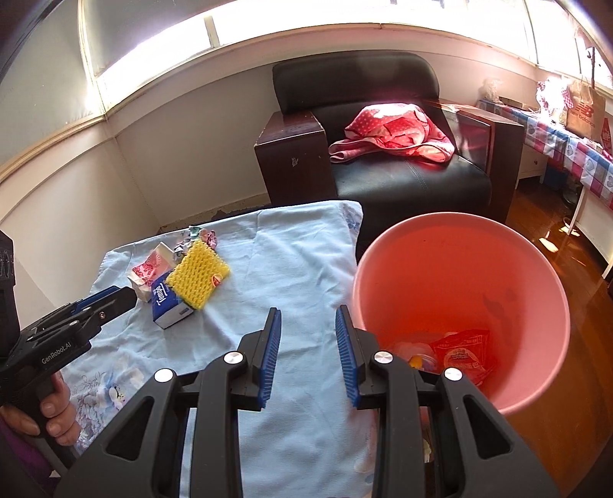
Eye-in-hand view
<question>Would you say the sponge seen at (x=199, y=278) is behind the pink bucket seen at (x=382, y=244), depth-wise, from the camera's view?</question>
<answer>yep</answer>
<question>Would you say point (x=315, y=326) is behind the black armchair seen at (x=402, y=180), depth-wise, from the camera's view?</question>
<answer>nope</answer>
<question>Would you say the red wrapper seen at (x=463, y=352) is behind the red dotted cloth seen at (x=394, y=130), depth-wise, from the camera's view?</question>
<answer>nope</answer>
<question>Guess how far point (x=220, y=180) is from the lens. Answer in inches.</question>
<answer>50.7 in</answer>
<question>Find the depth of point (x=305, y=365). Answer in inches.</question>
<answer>7.5 in</answer>
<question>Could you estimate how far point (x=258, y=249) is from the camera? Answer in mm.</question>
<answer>327 mm</answer>
